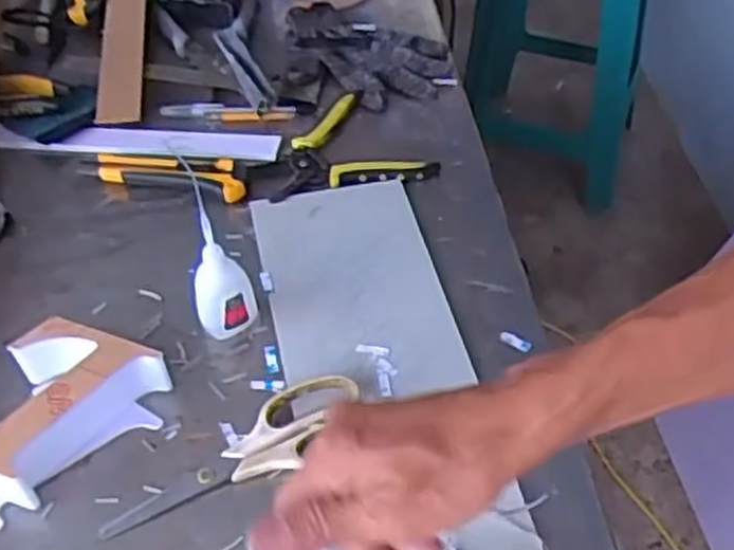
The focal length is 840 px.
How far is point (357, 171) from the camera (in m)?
0.80
